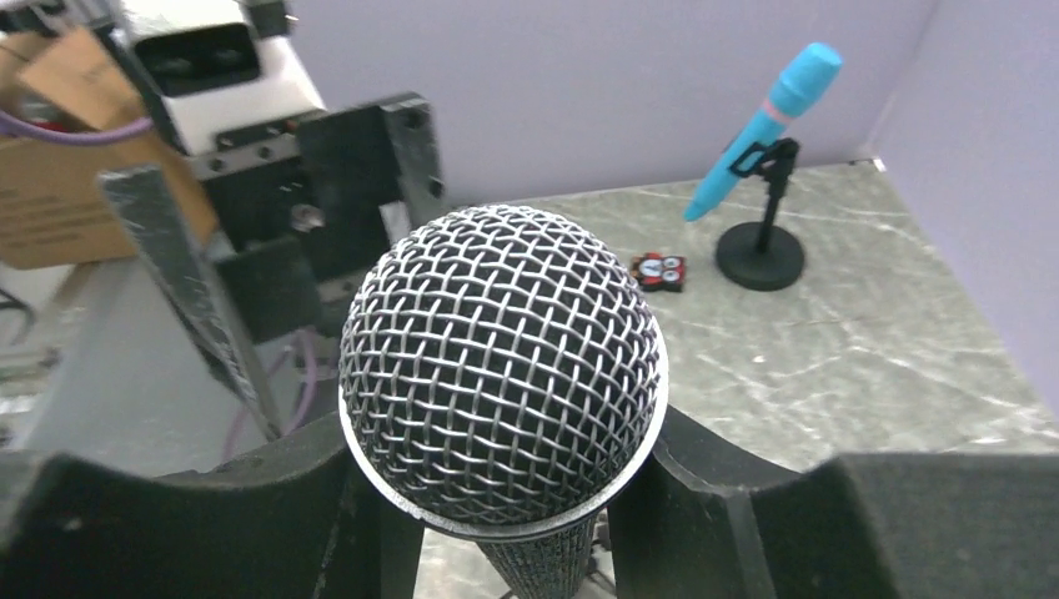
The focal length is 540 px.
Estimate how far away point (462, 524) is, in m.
0.08
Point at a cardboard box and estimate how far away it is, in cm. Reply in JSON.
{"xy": [60, 225], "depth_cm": 81.9}
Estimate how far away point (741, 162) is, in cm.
58.8
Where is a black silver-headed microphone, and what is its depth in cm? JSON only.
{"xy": [505, 392], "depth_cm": 7.1}
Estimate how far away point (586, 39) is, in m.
0.71
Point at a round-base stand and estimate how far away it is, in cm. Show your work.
Location: (762, 271)
Endpoints: (716, 247), (803, 267)
Apparent size = sqrt((803 - 716)^2 + (267 - 247)^2) = 89 px
Physical size: about 11.1 cm
Depth = focal length * physical size / apparent size = 540 * 11.1 / 89 = 67.3 cm
